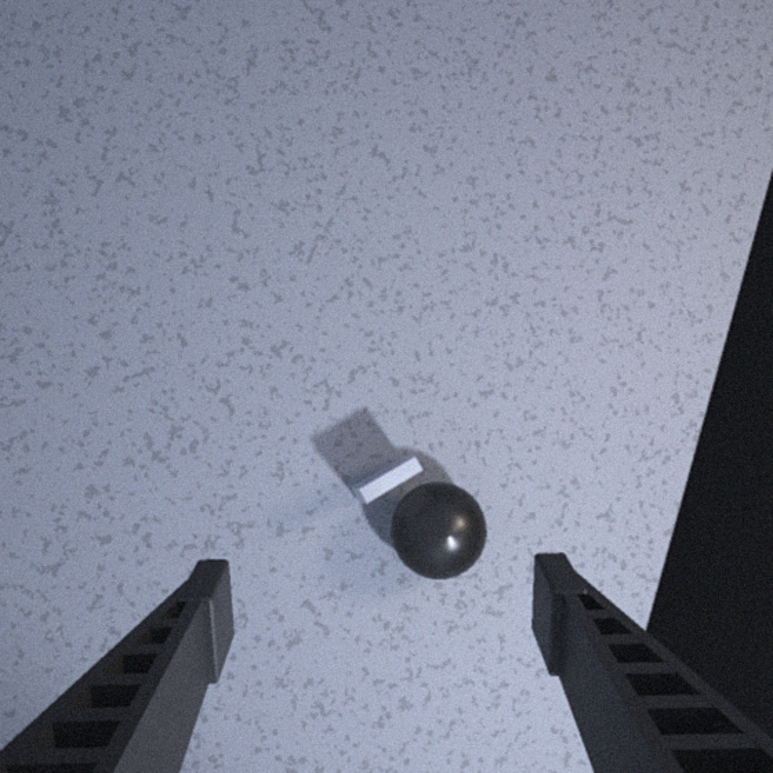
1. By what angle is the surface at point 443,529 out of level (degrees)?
8
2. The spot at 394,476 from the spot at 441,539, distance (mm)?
50
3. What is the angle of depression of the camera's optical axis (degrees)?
80
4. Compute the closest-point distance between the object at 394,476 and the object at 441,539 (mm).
10
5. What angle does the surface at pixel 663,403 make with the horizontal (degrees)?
0
